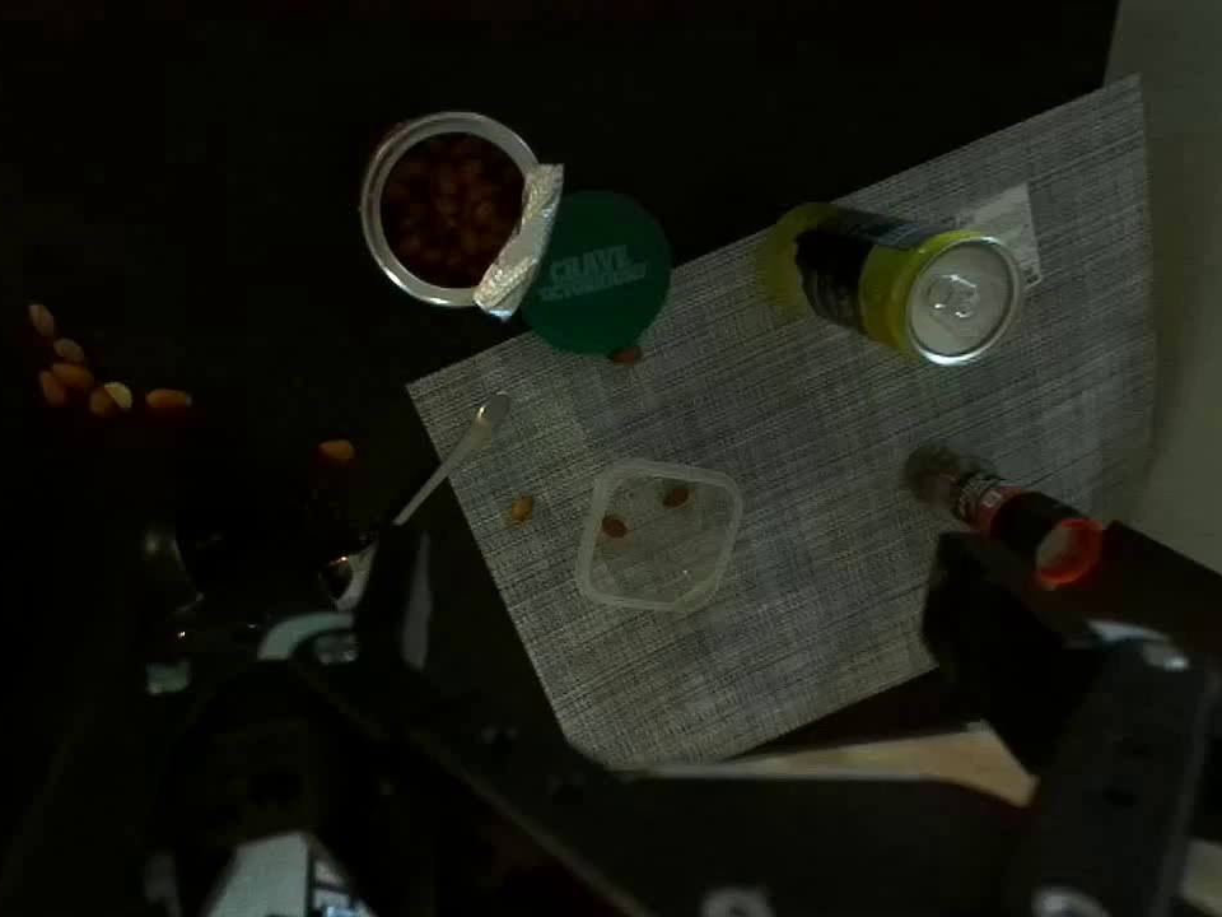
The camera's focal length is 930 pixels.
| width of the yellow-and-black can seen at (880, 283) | 2.2 inches |
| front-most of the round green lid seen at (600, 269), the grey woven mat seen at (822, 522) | the round green lid |
